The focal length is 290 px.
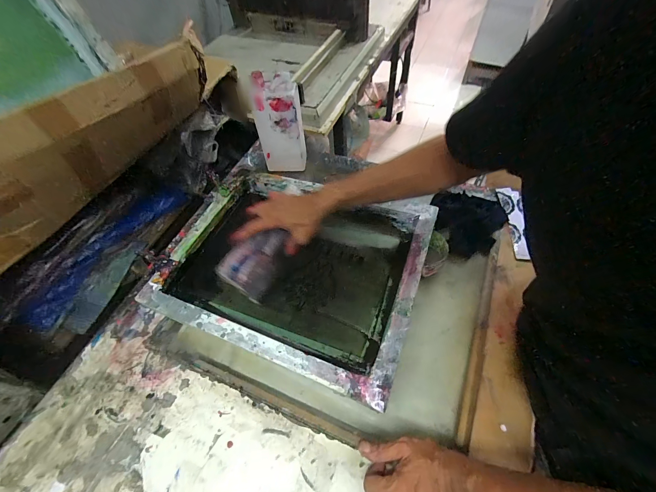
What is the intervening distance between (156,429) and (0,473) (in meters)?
0.211

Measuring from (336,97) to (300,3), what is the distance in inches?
15.92

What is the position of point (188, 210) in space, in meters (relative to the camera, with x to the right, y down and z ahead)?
(-0.423, -0.108, 0.891)

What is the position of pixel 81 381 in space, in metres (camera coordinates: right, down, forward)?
(-0.401, 0.221, 0.478)

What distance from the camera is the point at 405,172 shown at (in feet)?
1.483

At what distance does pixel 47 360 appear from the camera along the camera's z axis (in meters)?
0.651

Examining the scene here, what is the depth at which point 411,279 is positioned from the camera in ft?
1.530

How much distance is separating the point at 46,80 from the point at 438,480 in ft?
2.948

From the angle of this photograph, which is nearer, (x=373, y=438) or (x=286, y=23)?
(x=373, y=438)

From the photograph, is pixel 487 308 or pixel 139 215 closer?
pixel 487 308

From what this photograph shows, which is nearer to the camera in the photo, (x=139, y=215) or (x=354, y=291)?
(x=354, y=291)

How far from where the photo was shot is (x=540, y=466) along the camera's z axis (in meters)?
0.389

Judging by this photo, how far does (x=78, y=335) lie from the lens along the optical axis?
697 millimetres

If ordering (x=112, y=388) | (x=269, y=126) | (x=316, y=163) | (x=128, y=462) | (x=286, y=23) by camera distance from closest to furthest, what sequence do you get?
(x=128, y=462) → (x=112, y=388) → (x=269, y=126) → (x=316, y=163) → (x=286, y=23)

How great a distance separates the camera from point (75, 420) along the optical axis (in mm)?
444

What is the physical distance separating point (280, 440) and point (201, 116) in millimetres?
771

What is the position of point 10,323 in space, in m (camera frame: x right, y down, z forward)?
(-0.669, 0.163, 0.619)

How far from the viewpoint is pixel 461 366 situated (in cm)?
50.3

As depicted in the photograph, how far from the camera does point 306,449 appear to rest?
1.373 feet

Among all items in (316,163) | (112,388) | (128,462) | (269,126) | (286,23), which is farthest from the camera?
(286,23)

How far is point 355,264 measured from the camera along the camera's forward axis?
53.8 centimetres

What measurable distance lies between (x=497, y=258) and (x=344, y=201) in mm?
328

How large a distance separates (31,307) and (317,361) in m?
0.679
